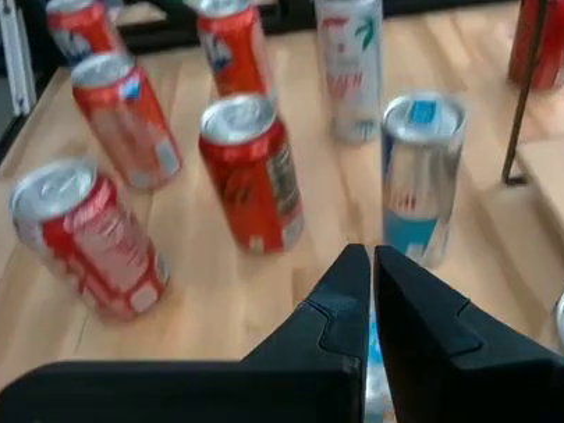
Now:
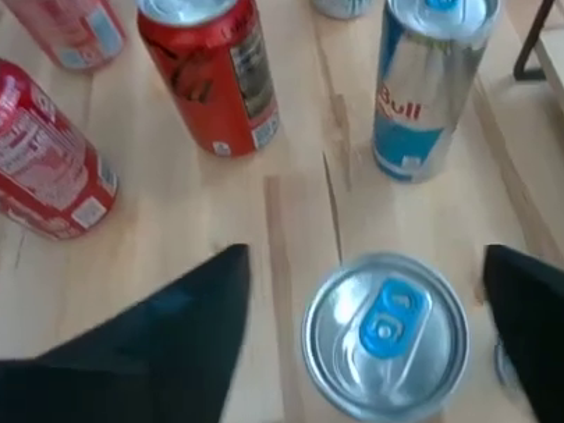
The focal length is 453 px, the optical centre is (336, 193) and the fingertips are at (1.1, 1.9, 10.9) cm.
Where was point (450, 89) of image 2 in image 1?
[437, 185]
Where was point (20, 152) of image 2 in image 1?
[103, 239]
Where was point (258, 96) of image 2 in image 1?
[287, 199]
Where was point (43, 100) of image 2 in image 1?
[122, 204]
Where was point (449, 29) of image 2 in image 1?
[429, 137]
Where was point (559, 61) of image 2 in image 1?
[535, 164]
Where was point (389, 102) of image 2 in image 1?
[390, 199]
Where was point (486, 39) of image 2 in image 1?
[461, 144]
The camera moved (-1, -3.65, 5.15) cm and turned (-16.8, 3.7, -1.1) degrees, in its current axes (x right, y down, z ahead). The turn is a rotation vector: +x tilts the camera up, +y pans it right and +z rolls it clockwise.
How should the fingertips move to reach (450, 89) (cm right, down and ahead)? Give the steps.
In image 1: (437, 185)
Lens distortion: small
Without the rotation = (437, 185) rotated by (16.8, -3.7, 1.1) degrees = (412, 50)
Parallax in y = 50 - 89 = -39 px
Pixels from centre = 50 - 193 = -143 px
Depth = (focal length * move down - pixels from centre * move ahead) / parallax = (453 * (-3.65) - (-143) * 5.15) / (-39) = (-1653.45 - (-736.45)) / (-39) = -917 / (-39) = 23.5 cm
Right of the camera = (x - centre x) * depth / focal length = (450 - 336) * 23.5 / 453 = 5.9 cm
Down from the camera = (y - centre y) * depth / focal length = (89 - 193) * 23.5 / 453 = -5.4 cm
Offset = (right, down, depth) - fingertips = (5.9, -5.4, 23.5) - (1.1, 1.9, 10.9) = (4.8, -7.3, 12.6) cm
Between the fingers? no
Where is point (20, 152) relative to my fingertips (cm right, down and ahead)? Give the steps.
In image 1: (103, 239)
Lens distortion: small
Without the rotation = (103, 239) rotated by (16.8, -3.7, 1.1) degrees = (61, 99)
Parallax in y = 99 - 152 = -53 px
Pixels from centre = 99 - 193 = -94 px
Depth = (focal length * move down - pixels from centre * move ahead) / parallax = (453 * (-3.65) - (-94) * 5.15) / (-53) = (-1653.45 - (-484.1)) / (-53) = -1169.35 / (-53) = 22.1 cm
Right of the camera ~ -15.6 cm
Down from the camera ~ -2.0 cm
Offset = (right, down, depth) - fingertips = (-15.6, -2.0, 22.1) - (1.1, 1.9, 10.9) = (-16.7, -3.9, 11.2) cm
Between the fingers? no
